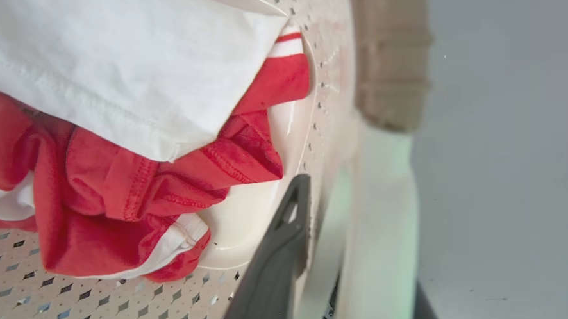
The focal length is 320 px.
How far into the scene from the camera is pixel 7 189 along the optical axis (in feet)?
0.58

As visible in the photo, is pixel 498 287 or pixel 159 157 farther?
pixel 498 287

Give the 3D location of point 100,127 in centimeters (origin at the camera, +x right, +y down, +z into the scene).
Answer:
(-9.4, -1.7, 17.5)

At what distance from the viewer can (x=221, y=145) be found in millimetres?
204

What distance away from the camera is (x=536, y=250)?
1.702ft

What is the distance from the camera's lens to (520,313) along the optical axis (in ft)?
1.82

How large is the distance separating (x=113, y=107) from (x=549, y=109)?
587 millimetres

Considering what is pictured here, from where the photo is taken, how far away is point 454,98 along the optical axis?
1.543 ft

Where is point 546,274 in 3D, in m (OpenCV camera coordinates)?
(0.492, 0.217, 0.529)

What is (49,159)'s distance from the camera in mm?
178

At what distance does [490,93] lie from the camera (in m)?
0.46

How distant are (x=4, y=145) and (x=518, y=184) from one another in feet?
2.06

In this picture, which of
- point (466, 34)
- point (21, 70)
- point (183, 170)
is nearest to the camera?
point (21, 70)

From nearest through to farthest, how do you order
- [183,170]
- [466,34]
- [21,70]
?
[21,70], [183,170], [466,34]

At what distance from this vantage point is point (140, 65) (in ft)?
0.56

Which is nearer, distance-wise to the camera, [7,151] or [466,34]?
[7,151]

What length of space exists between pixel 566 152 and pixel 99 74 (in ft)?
2.09

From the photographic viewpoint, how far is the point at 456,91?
467mm

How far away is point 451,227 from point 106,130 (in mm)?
541

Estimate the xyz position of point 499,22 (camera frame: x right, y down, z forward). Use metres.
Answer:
(0.320, -0.206, 0.435)

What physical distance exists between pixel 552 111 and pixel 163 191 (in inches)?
22.56

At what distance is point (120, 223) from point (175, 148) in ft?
0.20
